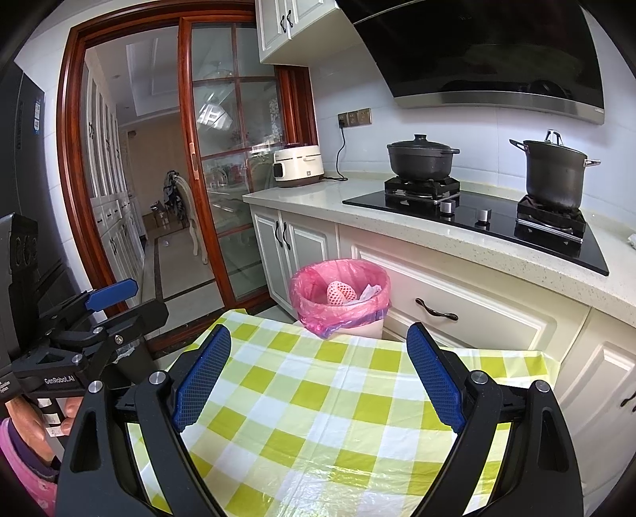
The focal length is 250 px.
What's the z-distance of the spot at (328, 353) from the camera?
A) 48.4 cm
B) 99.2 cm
A) 48.4 cm
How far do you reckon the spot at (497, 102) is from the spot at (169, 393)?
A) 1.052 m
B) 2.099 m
A) 1.052 m
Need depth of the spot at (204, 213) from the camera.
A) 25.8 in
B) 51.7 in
B) 51.7 in
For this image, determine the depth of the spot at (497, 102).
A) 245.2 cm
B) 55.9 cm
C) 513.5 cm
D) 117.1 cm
B) 55.9 cm
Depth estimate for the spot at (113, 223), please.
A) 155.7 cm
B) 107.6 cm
A) 155.7 cm
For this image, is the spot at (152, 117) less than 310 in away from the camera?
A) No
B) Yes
B) Yes
